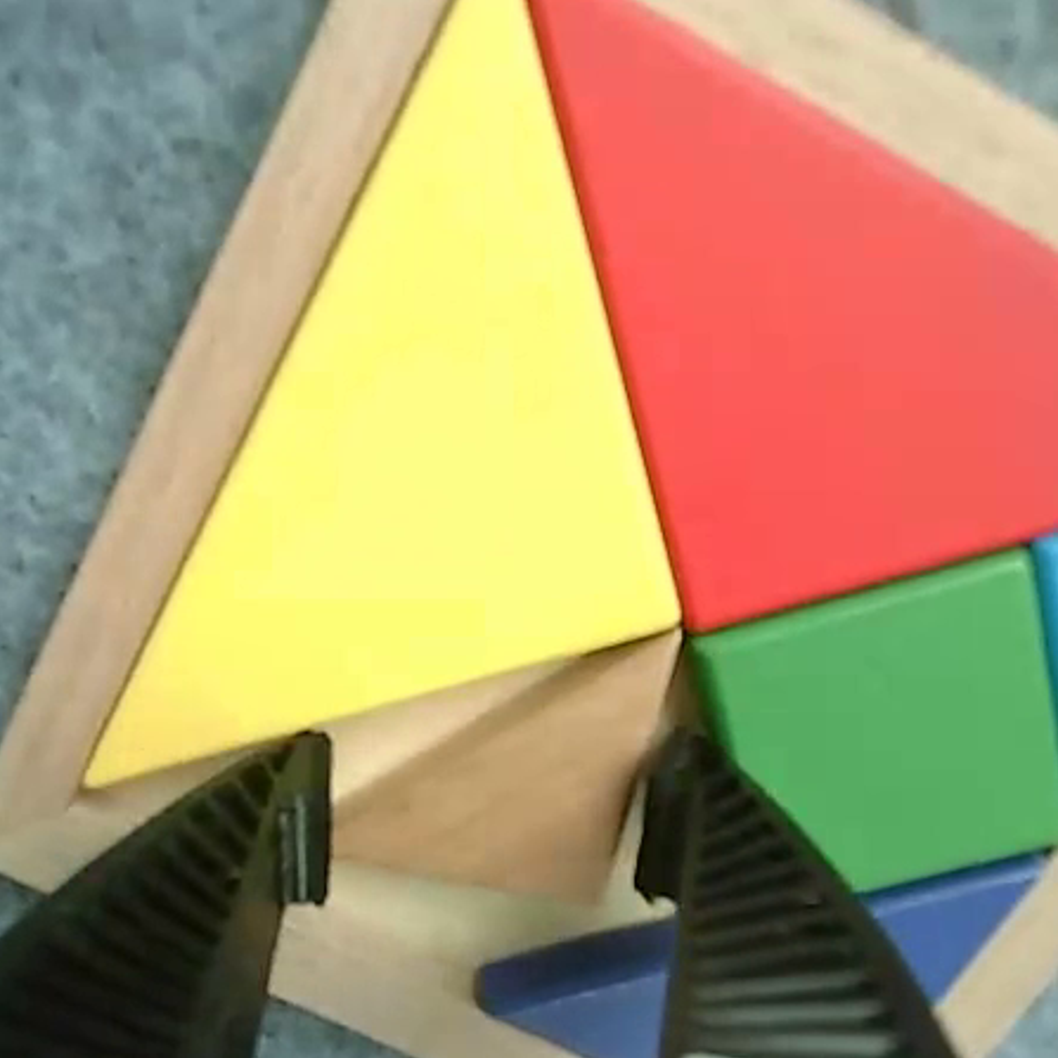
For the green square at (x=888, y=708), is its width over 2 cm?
yep
